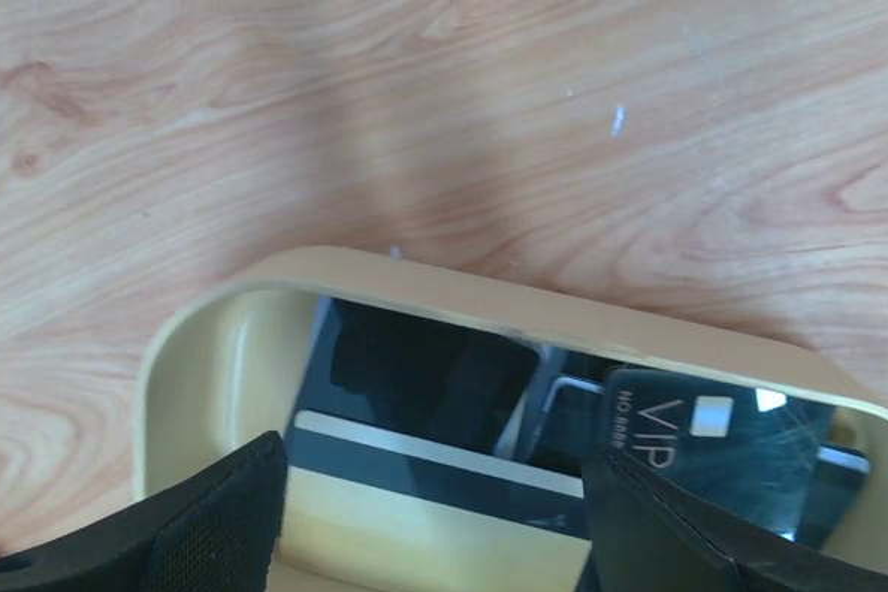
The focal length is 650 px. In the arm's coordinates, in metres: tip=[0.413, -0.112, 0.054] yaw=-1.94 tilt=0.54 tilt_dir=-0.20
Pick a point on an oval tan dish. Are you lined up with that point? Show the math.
Oval tan dish: at (184, 368)
Where the gripper would land: (444, 408)
Offset right in the picture ≈ -0.065 m
Offset up in the picture ≈ 0.011 m
Picture right, in the arm's axes = (cos(yaw), sin(yaw)) = (cos(-1.94), sin(-1.94)) = (-0.361, -0.933)
Picture up, in the arm's axes = (-sin(yaw), cos(yaw)) = (0.933, -0.361)
Move = offset right · picture right + offset up · picture up = -0.065 · (-0.361, -0.933) + 0.011 · (0.933, -0.361) = (0.034, 0.057) m
Goal = tip + move = (0.413, -0.112) + (0.034, 0.057) = (0.447, -0.055) m
Length of the move = √(0.034² + 0.057²) = 0.066 m
Lined up (within 0.02 m)? 0.066 ≥ 0.02, so no
